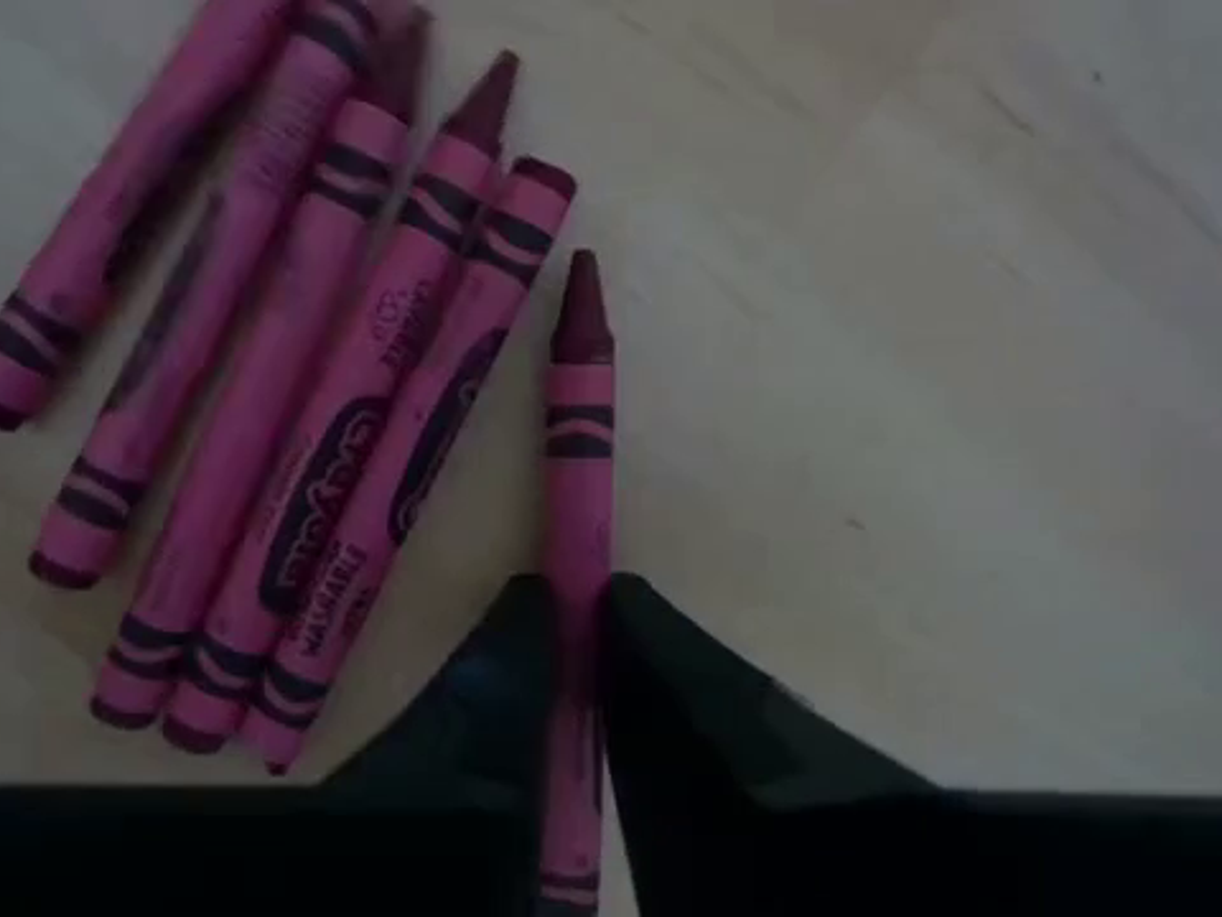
At full length, the magenta crayon at (378, 347) measures close to 9 cm.
Relative to the camera, the magenta-pink crayon at (322, 59) sits at a depth of 9 cm.
